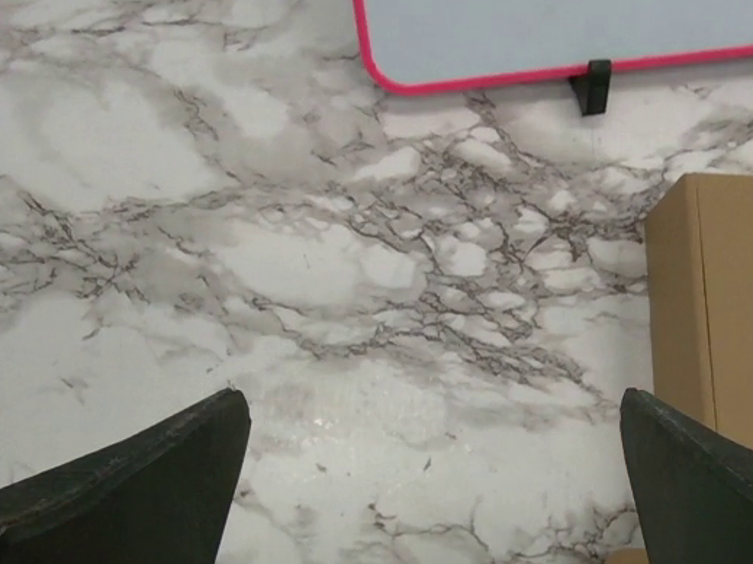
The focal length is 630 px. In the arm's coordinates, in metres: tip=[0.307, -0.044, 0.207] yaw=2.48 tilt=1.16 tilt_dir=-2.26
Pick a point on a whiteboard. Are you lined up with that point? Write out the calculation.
Whiteboard: pixel (463, 26)
Spot straight below the gripper: (418, 460)
Gap right in the image ~ 0.020 m
Gap up in the image ~ 0.230 m
Image right, in the arm's axes = (cos(yaw), sin(yaw)) = (cos(2.48), sin(2.48)) = (-0.789, 0.614)
Image up, in the arm's axes = (-sin(yaw), cos(yaw)) = (-0.614, -0.789)
Move = gap right * image right + gap up * image up = 0.020 * (-0.789, 0.614) + 0.230 * (-0.614, -0.789) = (-0.157, -0.169) m
Target = tip + move = (0.307, -0.044) + (-0.157, -0.169) = (0.150, -0.213) m
Distance to move = sqrt((-0.157)**2 + (-0.169)**2) = 0.231 m
Lined up (within 0.02 m)? 0.231 >= 0.02, so no
